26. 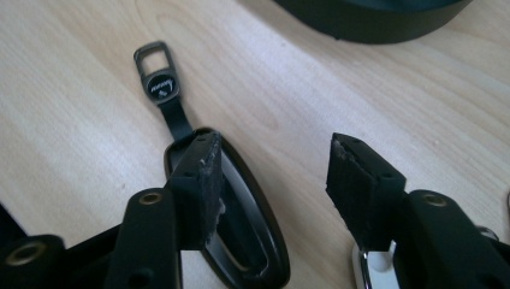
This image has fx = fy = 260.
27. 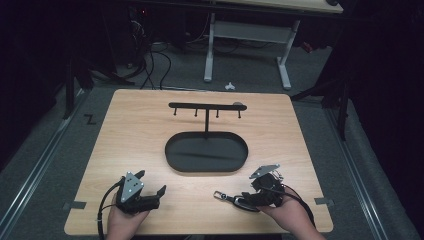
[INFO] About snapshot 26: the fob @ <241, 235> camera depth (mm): 127
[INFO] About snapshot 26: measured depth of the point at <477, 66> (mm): 157
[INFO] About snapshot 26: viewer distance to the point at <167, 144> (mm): 148
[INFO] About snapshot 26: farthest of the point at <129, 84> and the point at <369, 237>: point at <129, 84>
